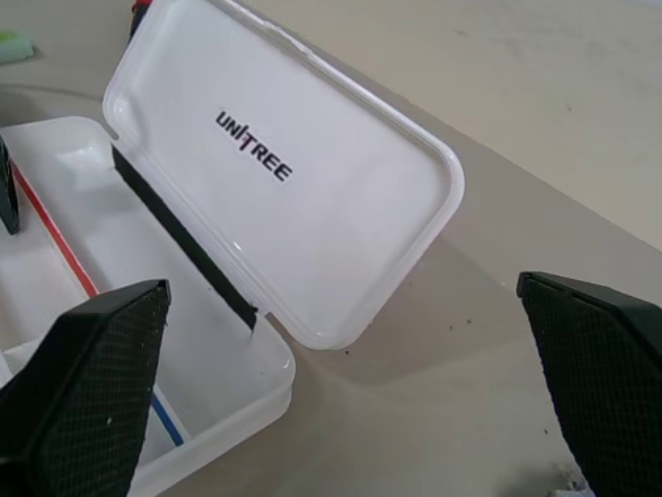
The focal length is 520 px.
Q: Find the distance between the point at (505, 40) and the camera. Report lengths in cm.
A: 43.0cm
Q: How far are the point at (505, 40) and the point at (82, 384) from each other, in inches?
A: 17.6in
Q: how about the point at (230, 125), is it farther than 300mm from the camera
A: no
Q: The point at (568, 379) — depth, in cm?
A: 8.6cm
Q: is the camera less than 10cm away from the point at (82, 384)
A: yes
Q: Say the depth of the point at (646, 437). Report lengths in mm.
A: 67mm
